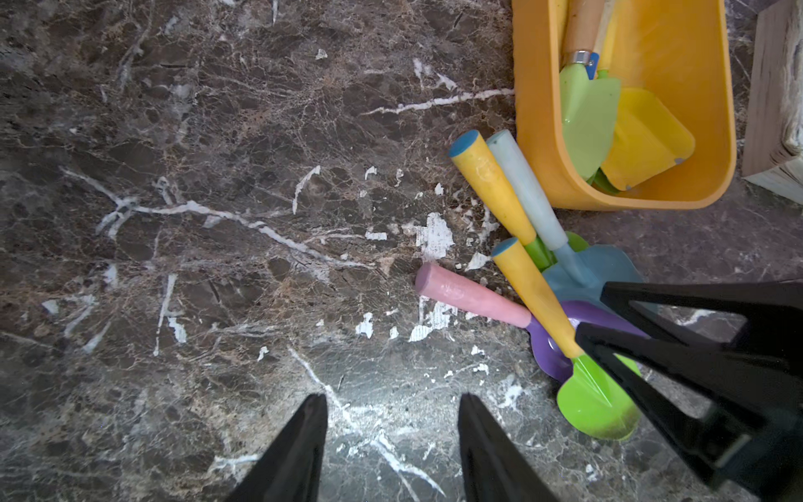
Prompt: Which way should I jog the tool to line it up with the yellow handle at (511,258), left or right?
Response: Horizontally, the yellow handle at (511,258) is offset from the gripper to the right.

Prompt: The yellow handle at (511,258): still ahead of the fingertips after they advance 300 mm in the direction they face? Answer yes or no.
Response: No.

